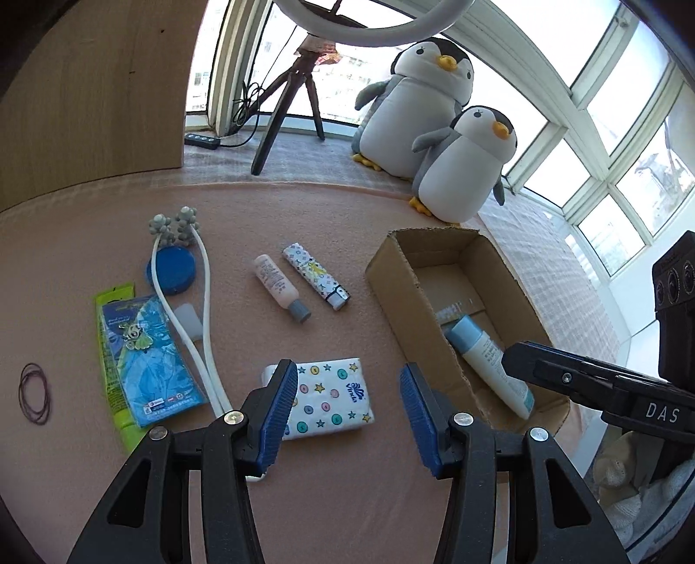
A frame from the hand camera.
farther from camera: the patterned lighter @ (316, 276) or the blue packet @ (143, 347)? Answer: The patterned lighter is deeper.
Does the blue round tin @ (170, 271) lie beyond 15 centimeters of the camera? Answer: Yes.
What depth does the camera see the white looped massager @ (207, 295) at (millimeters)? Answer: About 192 millimeters.
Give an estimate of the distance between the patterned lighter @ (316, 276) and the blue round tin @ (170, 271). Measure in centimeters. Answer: Just about 14.0 centimeters.
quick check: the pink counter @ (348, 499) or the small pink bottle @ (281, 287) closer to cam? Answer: Pretty sure it's the pink counter.
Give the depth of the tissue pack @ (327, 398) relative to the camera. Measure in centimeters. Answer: Approximately 18.1 centimeters.
